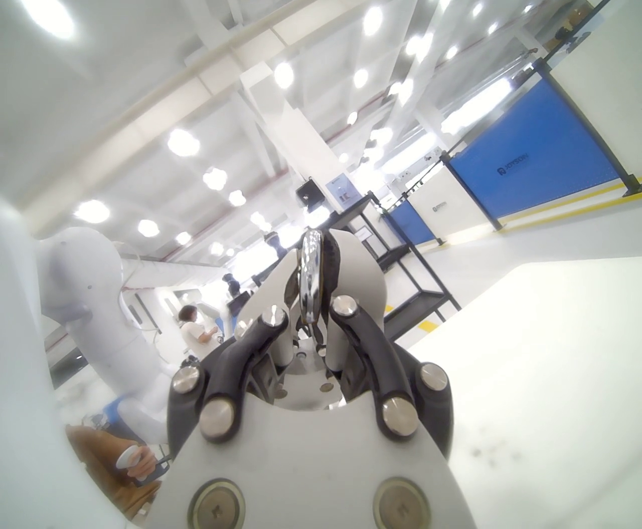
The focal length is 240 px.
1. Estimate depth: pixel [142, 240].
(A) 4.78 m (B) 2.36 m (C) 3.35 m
A
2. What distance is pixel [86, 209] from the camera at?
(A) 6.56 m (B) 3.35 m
B
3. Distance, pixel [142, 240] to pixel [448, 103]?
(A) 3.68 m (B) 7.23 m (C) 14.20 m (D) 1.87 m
B
